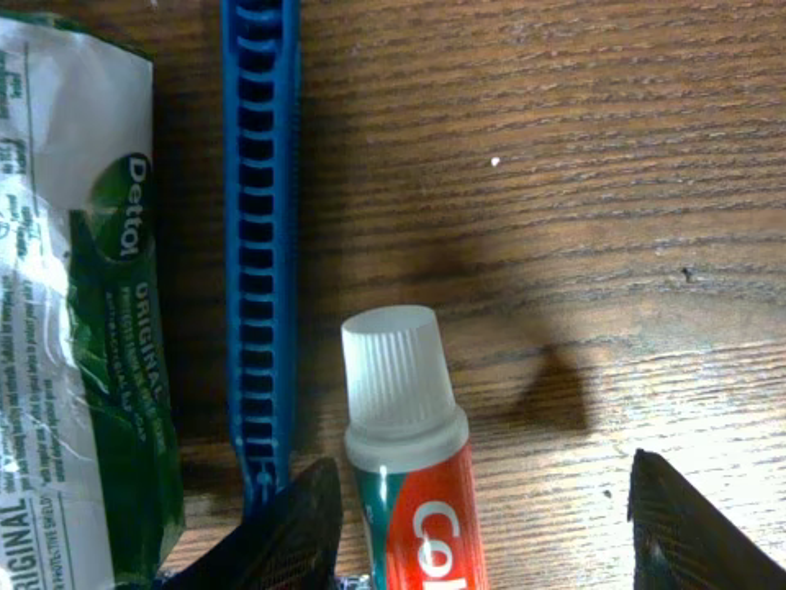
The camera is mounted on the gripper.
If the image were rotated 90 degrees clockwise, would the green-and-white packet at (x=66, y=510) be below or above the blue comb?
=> Above
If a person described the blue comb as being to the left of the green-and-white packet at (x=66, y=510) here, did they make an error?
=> Yes
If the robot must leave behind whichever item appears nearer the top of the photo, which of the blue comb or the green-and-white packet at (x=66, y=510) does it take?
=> The green-and-white packet
